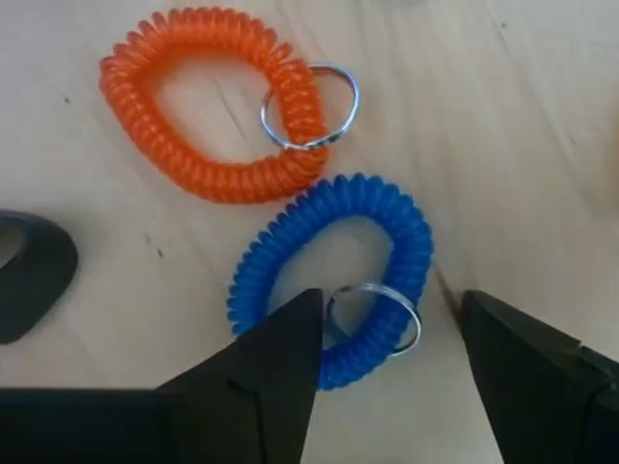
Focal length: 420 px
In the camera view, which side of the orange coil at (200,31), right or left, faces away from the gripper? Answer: left
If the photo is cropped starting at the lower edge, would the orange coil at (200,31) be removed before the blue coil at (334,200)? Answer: no
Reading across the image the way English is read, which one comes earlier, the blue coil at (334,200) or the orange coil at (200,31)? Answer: the orange coil
